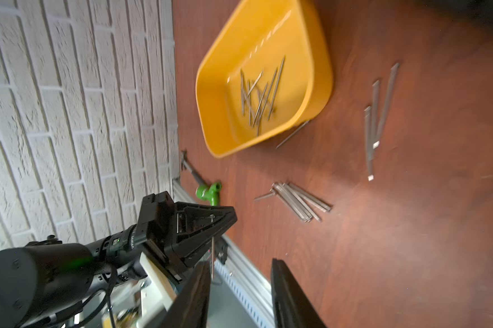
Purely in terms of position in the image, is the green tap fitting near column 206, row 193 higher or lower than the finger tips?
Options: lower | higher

higher

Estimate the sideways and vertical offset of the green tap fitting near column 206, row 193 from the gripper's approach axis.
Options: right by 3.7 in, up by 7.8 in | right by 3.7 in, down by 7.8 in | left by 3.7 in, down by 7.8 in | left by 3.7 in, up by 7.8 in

left by 3.7 in, down by 7.8 in

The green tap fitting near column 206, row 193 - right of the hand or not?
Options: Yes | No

No

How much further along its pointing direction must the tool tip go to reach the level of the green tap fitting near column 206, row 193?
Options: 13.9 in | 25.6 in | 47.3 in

13.9 in

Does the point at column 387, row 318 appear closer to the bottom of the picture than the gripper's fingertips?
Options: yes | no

yes

